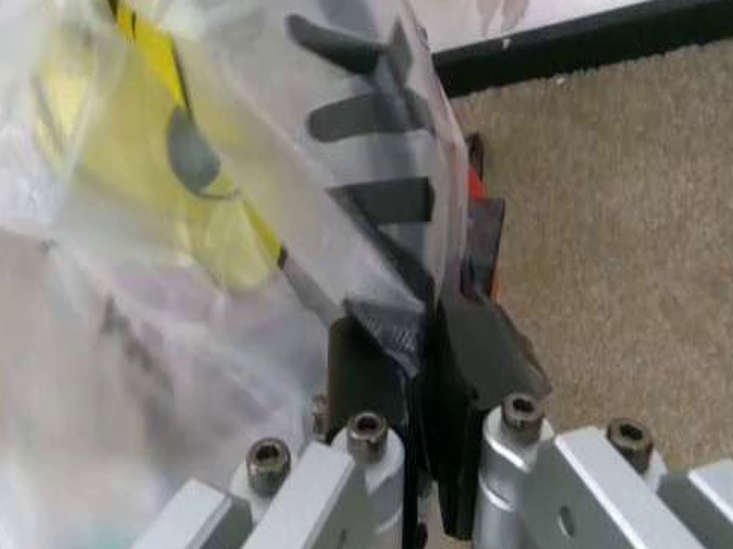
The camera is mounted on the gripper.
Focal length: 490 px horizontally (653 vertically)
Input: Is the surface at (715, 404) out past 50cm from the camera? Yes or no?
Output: no
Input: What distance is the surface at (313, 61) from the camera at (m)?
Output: 0.111m
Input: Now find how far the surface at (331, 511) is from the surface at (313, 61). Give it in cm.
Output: 7.4cm
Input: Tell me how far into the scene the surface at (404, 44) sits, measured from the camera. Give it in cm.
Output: 11.4cm
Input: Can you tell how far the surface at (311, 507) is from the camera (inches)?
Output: 2.7in
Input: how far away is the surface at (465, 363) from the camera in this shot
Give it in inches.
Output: 4.0in
